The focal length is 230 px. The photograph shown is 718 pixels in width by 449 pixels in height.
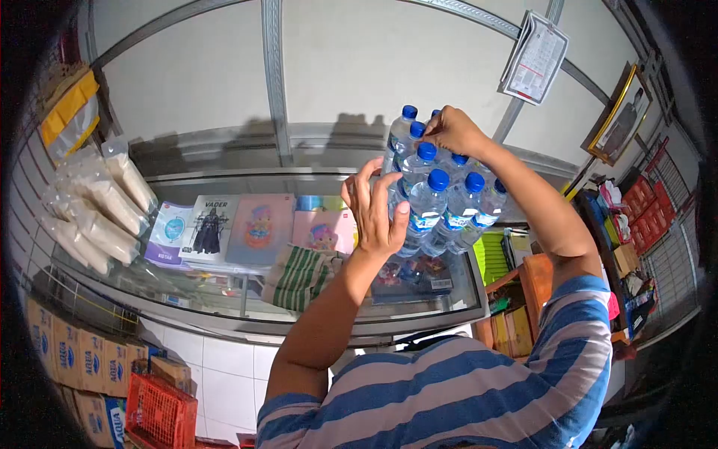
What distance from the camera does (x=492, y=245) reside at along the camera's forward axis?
146.8 cm

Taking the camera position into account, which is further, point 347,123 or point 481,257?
point 481,257

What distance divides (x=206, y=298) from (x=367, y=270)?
1379mm

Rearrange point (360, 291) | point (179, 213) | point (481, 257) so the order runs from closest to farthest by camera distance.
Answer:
point (360, 291), point (179, 213), point (481, 257)

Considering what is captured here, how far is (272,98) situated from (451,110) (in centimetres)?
90.6

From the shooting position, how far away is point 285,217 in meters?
0.590

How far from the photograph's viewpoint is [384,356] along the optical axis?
0.317 m

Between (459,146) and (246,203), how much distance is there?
55.2cm

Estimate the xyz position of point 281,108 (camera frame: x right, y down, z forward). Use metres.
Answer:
(-0.384, -0.512, 0.978)

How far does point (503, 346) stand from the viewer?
1021 mm

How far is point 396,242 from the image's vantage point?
1.042ft

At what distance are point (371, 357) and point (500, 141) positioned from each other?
133.2 cm

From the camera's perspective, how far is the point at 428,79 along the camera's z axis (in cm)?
109.0

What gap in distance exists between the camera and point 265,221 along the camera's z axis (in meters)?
0.571

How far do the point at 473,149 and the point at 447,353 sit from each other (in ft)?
0.998

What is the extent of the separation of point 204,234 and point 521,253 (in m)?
1.677

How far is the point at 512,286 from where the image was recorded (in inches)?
46.19

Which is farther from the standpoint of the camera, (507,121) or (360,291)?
(507,121)

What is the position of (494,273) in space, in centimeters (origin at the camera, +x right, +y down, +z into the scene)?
(87.8, 38.7, 131.0)

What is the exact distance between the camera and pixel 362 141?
1140 mm

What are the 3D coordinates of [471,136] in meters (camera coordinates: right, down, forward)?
(0.165, -0.118, 0.304)

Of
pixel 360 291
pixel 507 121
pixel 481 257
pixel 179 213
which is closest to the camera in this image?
pixel 360 291

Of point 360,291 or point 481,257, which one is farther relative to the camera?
point 481,257
